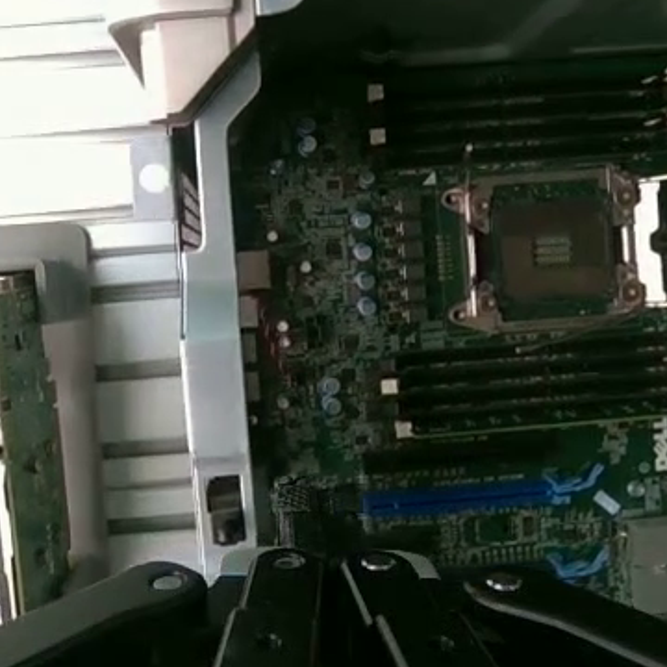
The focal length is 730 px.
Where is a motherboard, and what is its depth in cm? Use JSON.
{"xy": [540, 319], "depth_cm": 35.4}
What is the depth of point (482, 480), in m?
0.354
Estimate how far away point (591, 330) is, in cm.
35.3
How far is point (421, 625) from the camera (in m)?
0.090
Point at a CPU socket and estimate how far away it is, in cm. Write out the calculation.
Location: (547, 236)
Endpoints: (466, 254), (634, 245)
Size in the image = √((634 − 466)² + (254 − 245)²) = 168 px
True size ≈ 8.1 cm
Distance = focal length × true size / size in the image = 730 × 8.1 / 168 = 35.2 cm
